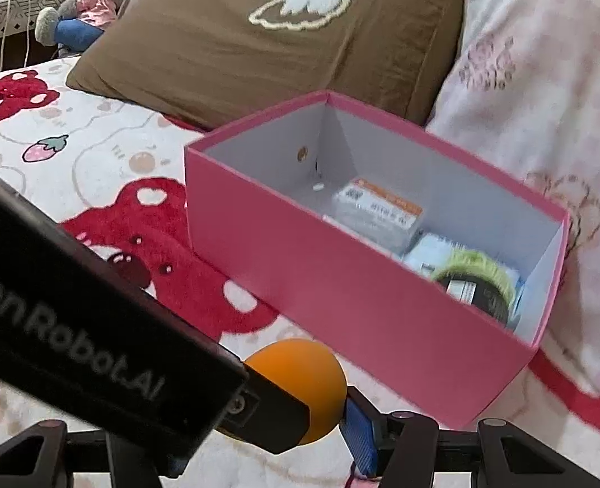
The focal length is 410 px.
As for the spot at (576,354) and the spot at (180,7), the farther away is the spot at (180,7).
Of the spot at (116,96) and the spot at (402,27), the one nearer the lens is the spot at (402,27).
Going straight from the spot at (116,96) to the spot at (130,44) covers ninety-three millimetres.
The real-world distance between the spot at (107,149) and the spot at (402,27) is approximately three hundred ninety-three millimetres.
